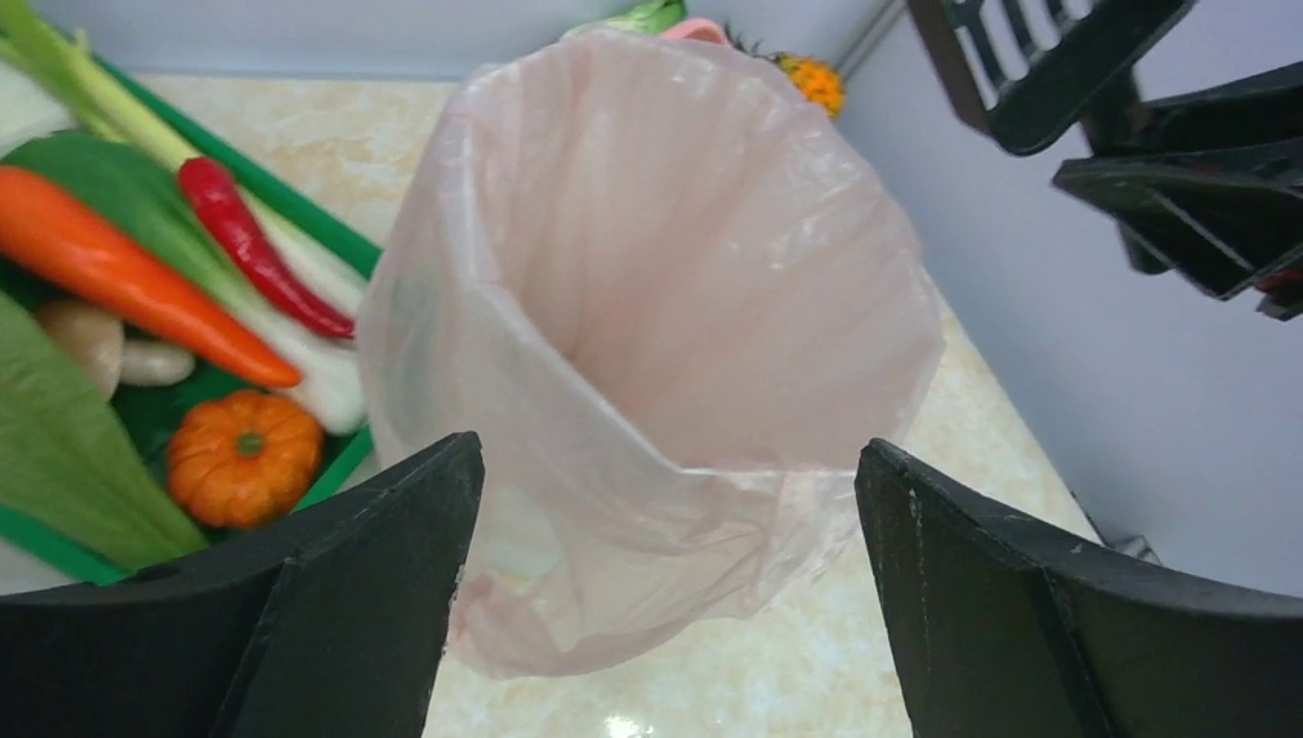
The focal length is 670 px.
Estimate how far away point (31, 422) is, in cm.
30.1
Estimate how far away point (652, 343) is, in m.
0.422
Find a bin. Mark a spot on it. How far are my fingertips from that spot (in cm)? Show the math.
Where the fingertips would meet: at (662, 455), depth ≈ 14.9 cm
Bin: at (661, 308), depth ≈ 40.9 cm
Forward = object depth - fingertip depth = 40.9 - 14.9 = 26.0 cm
Right of the fingertips ≈ -0.1 cm
Down from the fingertips ≈ -5.7 cm
Distance = sqrt(forward^2 + right^2 + down^2) = sqrt(26.0^2 + (-0.1)^2 + (-5.7)^2) = 26.6 cm
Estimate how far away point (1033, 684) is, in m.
0.076
